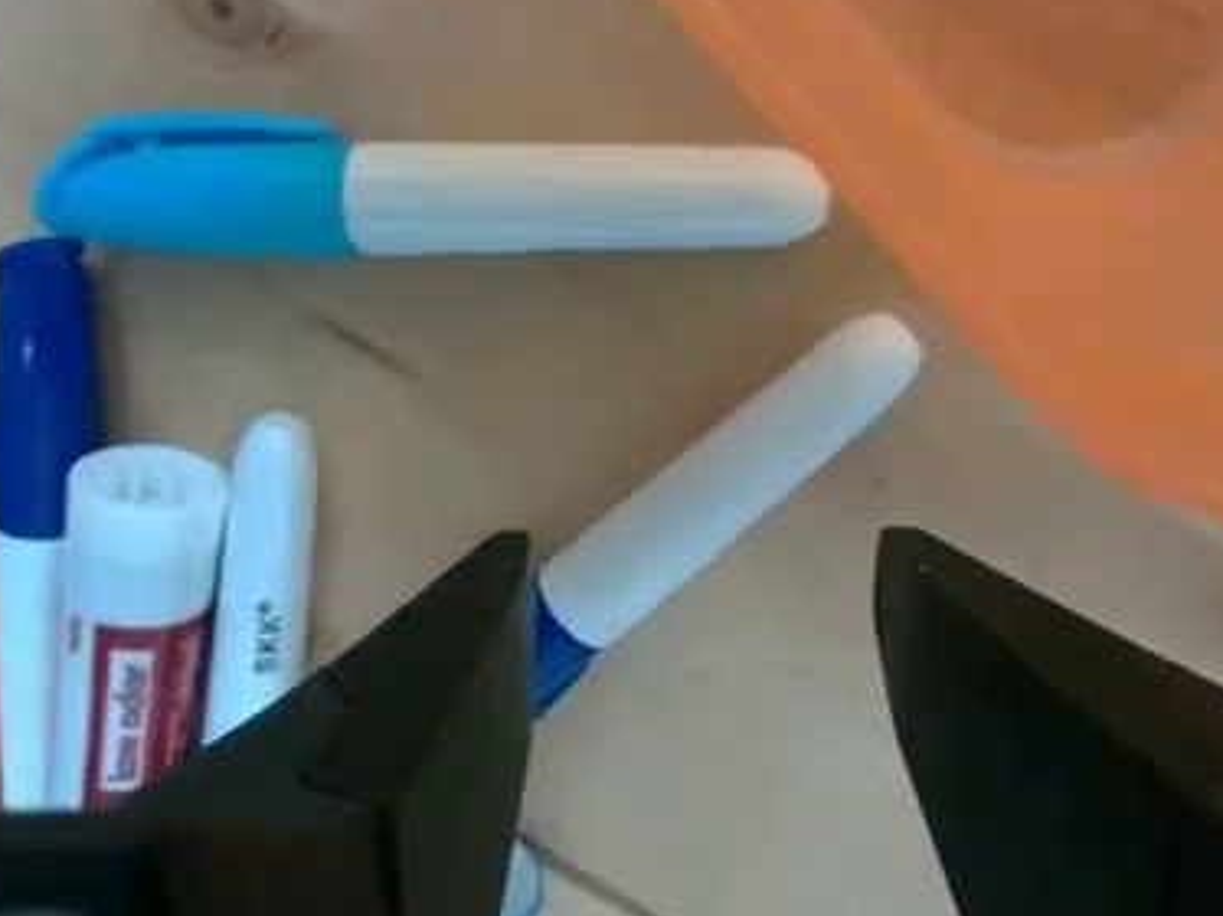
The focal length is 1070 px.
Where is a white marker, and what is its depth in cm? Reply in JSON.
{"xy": [714, 492], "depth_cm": 12.1}
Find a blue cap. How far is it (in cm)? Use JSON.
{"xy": [214, 191], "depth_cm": 11.5}
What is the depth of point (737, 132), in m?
0.115
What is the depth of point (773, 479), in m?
0.120
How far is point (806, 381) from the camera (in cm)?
11.9
